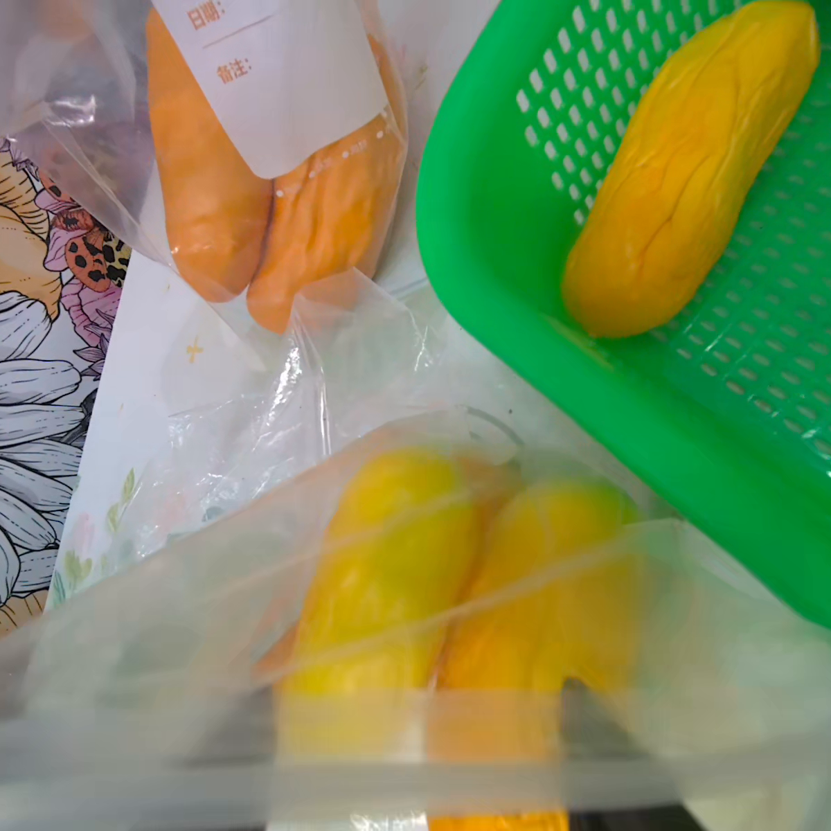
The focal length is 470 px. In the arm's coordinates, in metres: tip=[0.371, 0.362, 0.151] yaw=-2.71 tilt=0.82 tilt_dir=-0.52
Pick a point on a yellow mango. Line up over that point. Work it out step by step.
Yellow mango: pixel (720, 102)
Spot straight below the gripper: (578, 606)
Offset right in the image ≈ 0.068 m
Offset up in the image ≈ 0.171 m
Image right, in the arm's axes = (cos(yaw), sin(yaw)) = (cos(-2.71), sin(-2.71)) = (-0.908, -0.418)
Image up, in the arm's axes = (-sin(yaw), cos(yaw)) = (0.418, -0.908)
Move = offset right × image right + offset up × image up = 0.068 × (-0.908, -0.418) + 0.171 × (0.418, -0.908) = (0.010, -0.184) m
Target = tip + move = (0.371, 0.362) + (0.010, -0.184) = (0.381, 0.178) m
Length of the move = √(0.010² + (-0.184)²) = 0.184 m
Lined up already (within 0.02 m)? 0.184 ≥ 0.02, so no
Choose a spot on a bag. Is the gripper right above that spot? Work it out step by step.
Bag: pixel (268, 128)
Spot straight below the gripper: (578, 606)
Offset right in the image ≈ -0.096 m
Offset up in the image ≈ 0.189 m
Image right, in the arm's axes = (cos(yaw), sin(yaw)) = (cos(-2.71), sin(-2.71)) = (-0.908, -0.418)
Image up, in the arm's axes = (-sin(yaw), cos(yaw)) = (0.418, -0.908)
Move = offset right × image right + offset up × image up = -0.096 × (-0.908, -0.418) + 0.189 × (0.418, -0.908) = (0.166, -0.131) m
Target = tip + move = (0.371, 0.362) + (0.166, -0.131) = (0.537, 0.231) m
Length of the move = √(0.166² + (-0.131)²) = 0.211 m
Lined up (within 0.02 m)? 0.211 ≥ 0.02, so no
